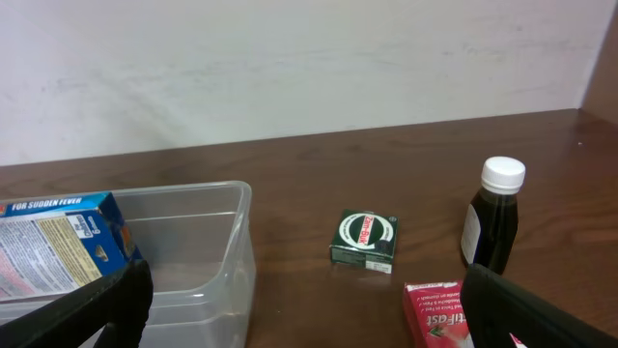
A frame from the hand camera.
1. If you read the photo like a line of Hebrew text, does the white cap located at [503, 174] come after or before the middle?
before
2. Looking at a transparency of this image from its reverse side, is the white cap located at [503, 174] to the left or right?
left
